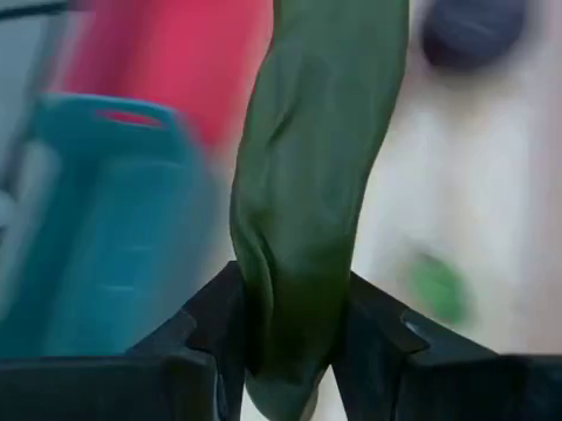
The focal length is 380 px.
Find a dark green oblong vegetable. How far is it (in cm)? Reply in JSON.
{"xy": [333, 66], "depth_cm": 7.7}
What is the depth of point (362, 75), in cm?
7.6
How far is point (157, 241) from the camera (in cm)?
29.7
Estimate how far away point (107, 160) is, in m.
0.306
